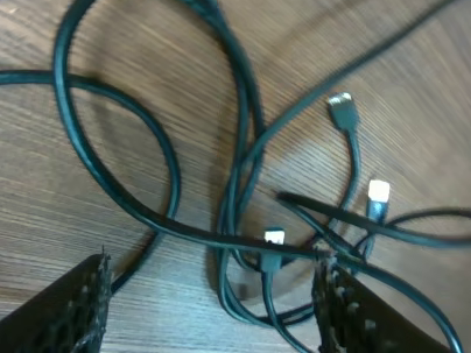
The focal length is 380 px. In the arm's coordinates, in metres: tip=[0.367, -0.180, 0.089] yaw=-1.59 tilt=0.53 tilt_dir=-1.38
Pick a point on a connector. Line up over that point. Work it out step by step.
Connector: pixel (342, 107)
Spot straight below the gripper: (108, 151)
Error right in the picture ≈ 0.138 m
Error up in the picture ≈ 0.008 m
Picture right, in the arm's axes = (cos(yaw), sin(yaw)) = (cos(-1.59), sin(-1.59)) = (-0.019, -1.000)
Picture up, in the arm's axes = (-sin(yaw), cos(yaw)) = (1.000, -0.019)
Move = error right × picture right + error up × picture up = 0.138 × (-0.019, -1.000) + 0.008 × (1.000, -0.019) = (0.005, -0.138) m
Target = tip + move = (0.367, -0.180) + (0.005, -0.138) = (0.372, -0.318) m
Distance to move = √(0.005² + (-0.138)²) = 0.138 m
Lined up before moving (within 0.02 m)? 0.138 ≥ 0.02, so no
